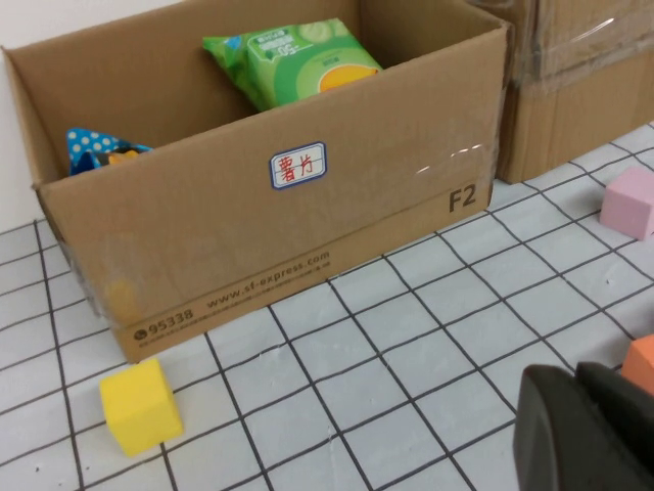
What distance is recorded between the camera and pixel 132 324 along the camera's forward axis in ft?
1.303

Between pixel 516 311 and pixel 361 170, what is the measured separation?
0.145 meters

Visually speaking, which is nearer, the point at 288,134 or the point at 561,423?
the point at 561,423

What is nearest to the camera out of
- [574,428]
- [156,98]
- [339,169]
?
[574,428]

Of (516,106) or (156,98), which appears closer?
(516,106)

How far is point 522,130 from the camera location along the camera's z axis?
19.38 inches

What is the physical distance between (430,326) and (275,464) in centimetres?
14.0

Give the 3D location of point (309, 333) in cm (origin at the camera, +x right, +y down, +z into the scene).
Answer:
(-1.0, 5.6, 42.8)

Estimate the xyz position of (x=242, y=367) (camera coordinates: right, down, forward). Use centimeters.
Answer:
(-5.3, 7.7, 41.2)

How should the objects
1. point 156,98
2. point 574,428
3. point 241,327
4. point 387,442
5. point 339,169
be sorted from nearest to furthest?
point 574,428 < point 387,442 < point 339,169 < point 241,327 < point 156,98

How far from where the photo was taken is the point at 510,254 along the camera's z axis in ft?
1.539

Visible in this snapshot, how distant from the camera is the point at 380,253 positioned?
1.558 ft

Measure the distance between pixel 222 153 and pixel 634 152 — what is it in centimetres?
38.6

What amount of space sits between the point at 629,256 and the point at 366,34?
0.292m

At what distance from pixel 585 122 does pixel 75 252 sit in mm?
411

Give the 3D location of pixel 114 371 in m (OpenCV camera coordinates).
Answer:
(-0.141, 0.081, 0.420)

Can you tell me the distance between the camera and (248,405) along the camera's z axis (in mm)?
389

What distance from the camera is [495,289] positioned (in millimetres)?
443

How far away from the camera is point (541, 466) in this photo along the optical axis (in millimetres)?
98

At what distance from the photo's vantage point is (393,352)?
40.9cm

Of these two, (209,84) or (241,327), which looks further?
(209,84)

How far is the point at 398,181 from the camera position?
0.432 meters

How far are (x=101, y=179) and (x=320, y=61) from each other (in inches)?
8.42
